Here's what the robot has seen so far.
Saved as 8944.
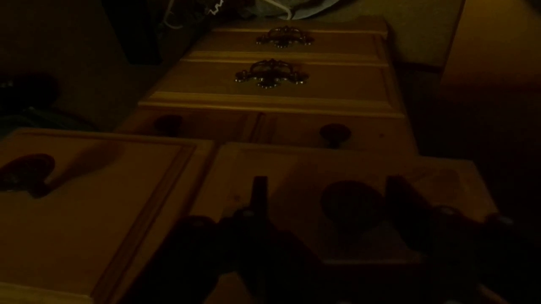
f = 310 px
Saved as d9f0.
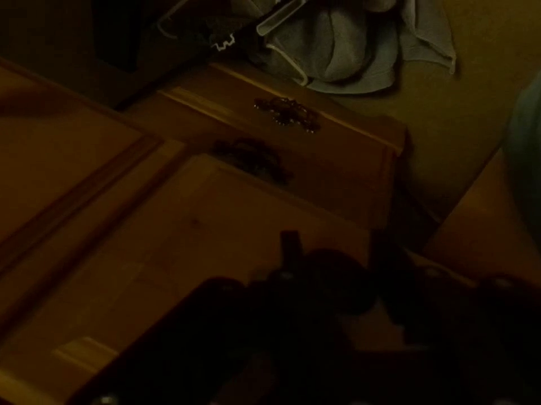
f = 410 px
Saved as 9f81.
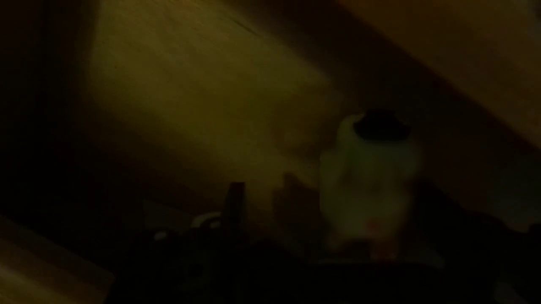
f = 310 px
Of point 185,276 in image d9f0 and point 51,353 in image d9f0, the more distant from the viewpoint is point 185,276 in image d9f0.
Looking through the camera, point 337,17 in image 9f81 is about 18 centimeters away.
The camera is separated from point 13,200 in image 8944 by 19 centimeters.
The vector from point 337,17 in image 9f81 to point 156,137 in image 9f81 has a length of 17 centimeters.
